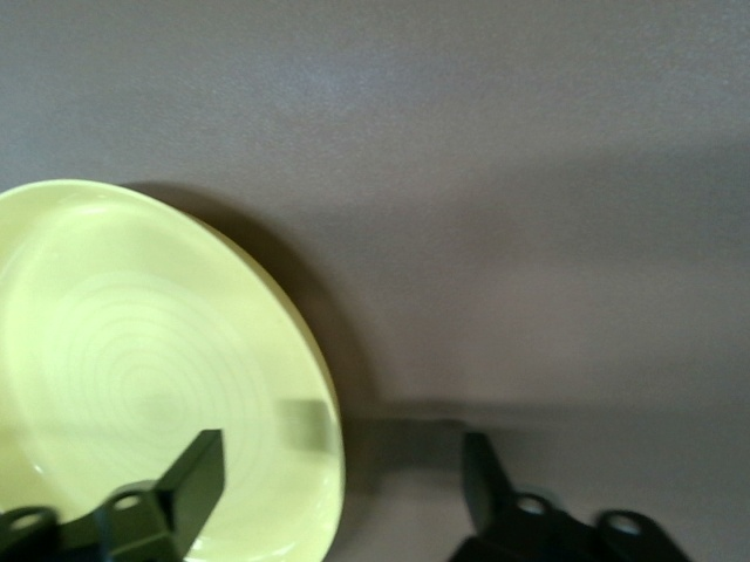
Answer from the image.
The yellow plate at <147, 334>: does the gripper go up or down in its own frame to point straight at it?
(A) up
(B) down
(A)
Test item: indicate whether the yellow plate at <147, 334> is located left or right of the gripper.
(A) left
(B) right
(A)
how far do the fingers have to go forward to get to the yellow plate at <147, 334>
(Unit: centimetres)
1.8 centimetres
